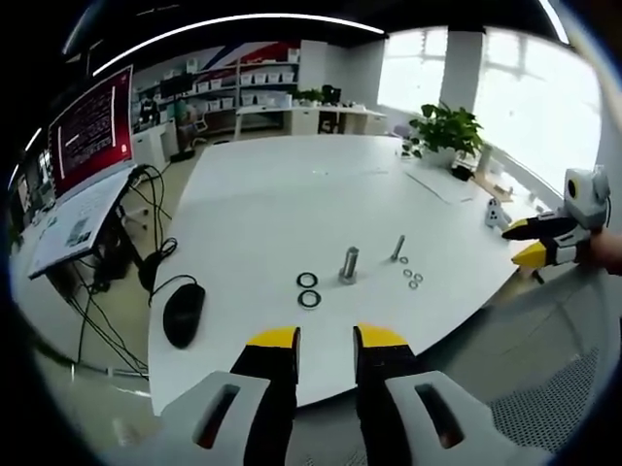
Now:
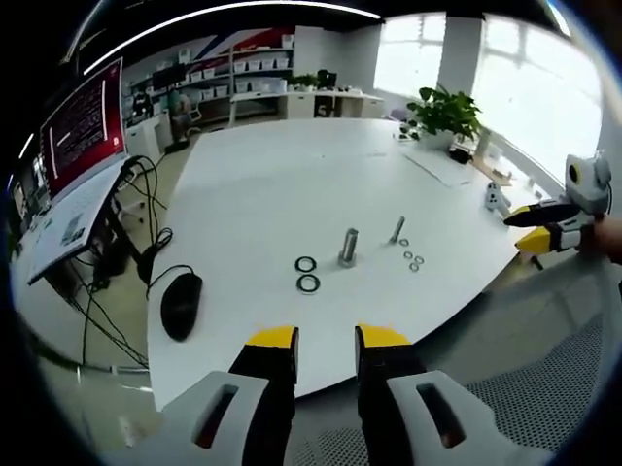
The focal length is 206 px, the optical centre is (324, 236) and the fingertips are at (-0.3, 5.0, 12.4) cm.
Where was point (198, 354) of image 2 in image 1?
[199, 362]
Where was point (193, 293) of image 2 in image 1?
[196, 303]
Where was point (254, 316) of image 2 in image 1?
[254, 327]
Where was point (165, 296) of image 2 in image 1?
[168, 305]
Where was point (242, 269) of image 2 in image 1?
[244, 282]
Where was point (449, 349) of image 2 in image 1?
[449, 363]
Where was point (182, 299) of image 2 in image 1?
[185, 308]
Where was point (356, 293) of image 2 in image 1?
[356, 309]
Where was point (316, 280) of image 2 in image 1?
[317, 296]
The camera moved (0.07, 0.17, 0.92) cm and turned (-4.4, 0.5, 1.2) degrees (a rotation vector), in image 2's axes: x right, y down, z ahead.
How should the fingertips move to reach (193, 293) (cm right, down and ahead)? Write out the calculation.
In image 1: (196, 303)
Lens distortion: too large to triangulate
Depth ≈ 25.8 cm
Right of the camera ≈ -19.8 cm
Down from the camera ≈ 8.7 cm
Offset = (right, down, depth) - fingertips = (-19.8, 8.7, 25.8) - (-0.3, 5.0, 12.4) = (-19.5, 3.7, 13.4) cm
Would the fingertips close on that exact spot? no
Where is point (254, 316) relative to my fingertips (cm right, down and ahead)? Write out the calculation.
In image 1: (254, 327)
Lens distortion: too large to triangulate
Depth ≈ 26.2 cm
Right of the camera ≈ -9.9 cm
Down from the camera ≈ 11.4 cm
Offset = (right, down, depth) - fingertips = (-9.9, 11.4, 26.2) - (-0.3, 5.0, 12.4) = (-9.6, 6.4, 13.8) cm
Would the fingertips close on that exact spot? no
